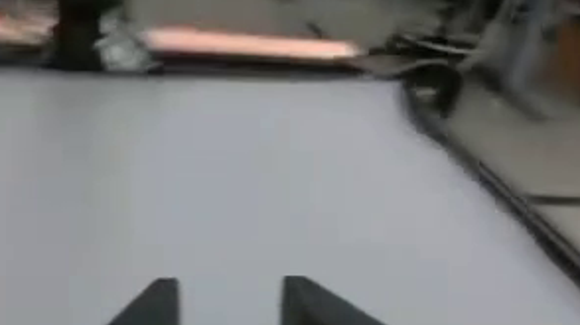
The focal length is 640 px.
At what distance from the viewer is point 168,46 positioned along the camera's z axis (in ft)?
2.378

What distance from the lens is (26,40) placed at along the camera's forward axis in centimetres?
65.5

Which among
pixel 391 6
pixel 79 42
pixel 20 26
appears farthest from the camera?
pixel 391 6

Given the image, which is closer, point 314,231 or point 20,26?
point 314,231

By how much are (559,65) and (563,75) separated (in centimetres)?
5.7

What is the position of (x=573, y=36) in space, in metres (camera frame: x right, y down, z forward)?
(1.348, -0.611, 3.458)

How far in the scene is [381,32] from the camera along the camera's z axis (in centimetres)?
361.0

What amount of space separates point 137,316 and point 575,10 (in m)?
3.660

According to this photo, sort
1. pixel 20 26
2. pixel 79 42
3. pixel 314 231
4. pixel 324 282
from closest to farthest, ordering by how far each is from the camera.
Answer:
pixel 324 282, pixel 314 231, pixel 79 42, pixel 20 26

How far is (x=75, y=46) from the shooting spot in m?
0.630

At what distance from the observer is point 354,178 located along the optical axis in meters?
0.582

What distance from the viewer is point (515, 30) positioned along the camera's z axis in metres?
3.308

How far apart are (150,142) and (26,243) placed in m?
0.173

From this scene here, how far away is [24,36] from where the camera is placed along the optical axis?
659 mm

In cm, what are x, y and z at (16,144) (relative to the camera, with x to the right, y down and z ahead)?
(-22.7, -1.6, 50.1)

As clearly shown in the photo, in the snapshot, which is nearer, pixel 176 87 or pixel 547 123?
pixel 176 87

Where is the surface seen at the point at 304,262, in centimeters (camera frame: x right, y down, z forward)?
(0.8, 7.2, 46.1)

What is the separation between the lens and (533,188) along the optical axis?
2.451 meters

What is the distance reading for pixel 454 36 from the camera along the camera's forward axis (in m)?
3.449

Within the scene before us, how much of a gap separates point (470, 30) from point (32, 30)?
123.46 inches

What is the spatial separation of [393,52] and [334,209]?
115.76 inches

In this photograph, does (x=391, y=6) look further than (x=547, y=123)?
Yes

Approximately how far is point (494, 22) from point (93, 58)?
297.3 cm
